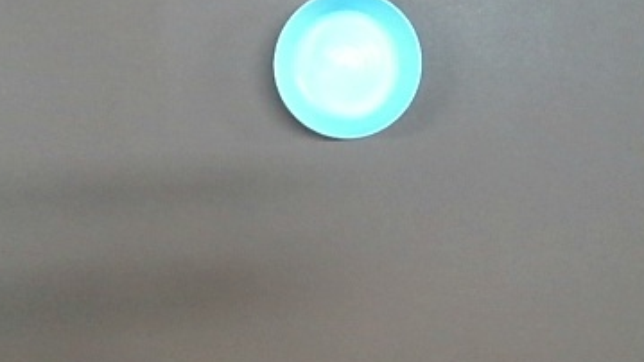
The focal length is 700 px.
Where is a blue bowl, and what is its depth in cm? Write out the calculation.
Position in the image: (348, 56)
Endpoints: (273, 64), (420, 64)
Span in the image = 420 − 273 = 147 px
Real span ≈ 12.2 cm
Depth = focal length × real span ÷ span in the image = 700 × 12.2 ÷ 147 = 58.1 cm
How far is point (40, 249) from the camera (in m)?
0.638
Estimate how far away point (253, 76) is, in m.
0.606
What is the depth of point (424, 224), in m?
0.620
